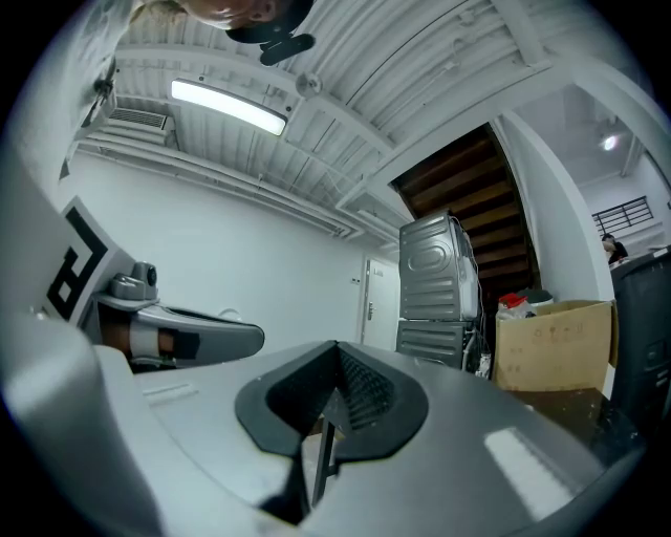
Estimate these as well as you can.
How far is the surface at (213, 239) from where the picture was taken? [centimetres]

167.7 cm

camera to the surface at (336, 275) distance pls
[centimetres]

261.6 cm

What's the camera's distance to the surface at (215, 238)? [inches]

66.7 in

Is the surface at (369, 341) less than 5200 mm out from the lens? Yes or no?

yes

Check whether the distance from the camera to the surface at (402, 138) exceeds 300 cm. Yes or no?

no

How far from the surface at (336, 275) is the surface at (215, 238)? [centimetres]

185.2 cm

